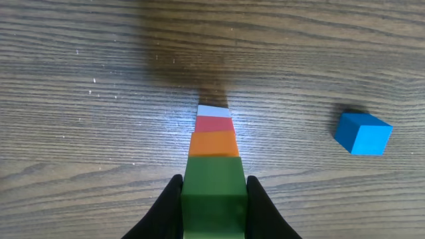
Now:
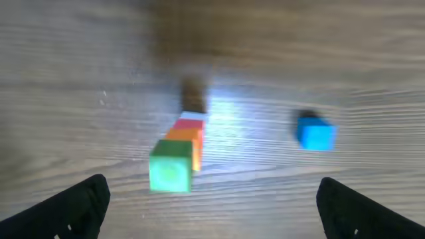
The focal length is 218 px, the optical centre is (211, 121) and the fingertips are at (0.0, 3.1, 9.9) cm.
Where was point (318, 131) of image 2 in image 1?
[371, 131]
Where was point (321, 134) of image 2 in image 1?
[375, 135]
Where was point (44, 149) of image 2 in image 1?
[14, 152]
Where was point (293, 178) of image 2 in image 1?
[326, 183]
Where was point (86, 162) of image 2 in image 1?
[71, 167]
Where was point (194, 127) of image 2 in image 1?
[226, 130]
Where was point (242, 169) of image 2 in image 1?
[267, 174]
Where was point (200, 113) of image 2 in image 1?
[220, 107]
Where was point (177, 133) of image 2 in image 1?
[205, 141]
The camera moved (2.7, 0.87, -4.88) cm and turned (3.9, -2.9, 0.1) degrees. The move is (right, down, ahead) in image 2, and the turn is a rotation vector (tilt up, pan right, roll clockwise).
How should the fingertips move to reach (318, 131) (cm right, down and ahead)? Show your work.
In image 1: (371, 131)
Lens distortion: small
Corrected for the turn = (371, 131) rotated by (-3.9, 2.9, -0.1) degrees = (390, 146)
Parallax in x = 390 - 318 = 72 px
Pixels from centre = 390 - 211 = 179 px
Depth = (focal length × move right - pixels from centre × move ahead) / parallax = (218 × 2.7 - 179 × (-4.88)) / 72 = (588.6 - (-873.52)) / 72 = 1462.12 / 72 = 20.3 cm
Right of the camera = (x - centre x) × depth / focal length = (318 - 211) × 20.3 / 218 = 10.0 cm
Down from the camera = (y - centre y) × depth / focal length = (131 - 121) × 20.3 / 218 = 0.9 cm
From the fingertips = (right, down, depth) - fingertips = (10.0, 0.9, 20.3) - (0.0, 3.1, 9.9) = (10.0, -2.2, 10.4) cm
Between the fingers? no
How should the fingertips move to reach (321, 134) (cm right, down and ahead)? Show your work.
In image 1: (375, 135)
Lens distortion: small
Corrected for the turn = (375, 135) rotated by (-3.9, 2.9, -0.1) degrees = (394, 151)
Parallax in x = 394 - 321 = 73 px
Pixels from centre = 394 - 211 = 183 px
Depth = (focal length × move right - pixels from centre × move ahead) / parallax = (218 × 2.7 - 183 × (-4.88)) / 73 = (588.6 - (-893.04)) / 73 = 1481.64 / 73 = 20.3 cm
Right of the camera = (x - centre x) × depth / focal length = (321 - 211) × 20.3 / 218 = 10.2 cm
Down from the camera = (y - centre y) × depth / focal length = (134 - 121) × 20.3 / 218 = 1.2 cm
From the fingertips = (right, down, depth) - fingertips = (10.2, 1.2, 20.3) - (0.0, 3.1, 9.9) = (10.2, -1.9, 10.4) cm
Between the fingers? no
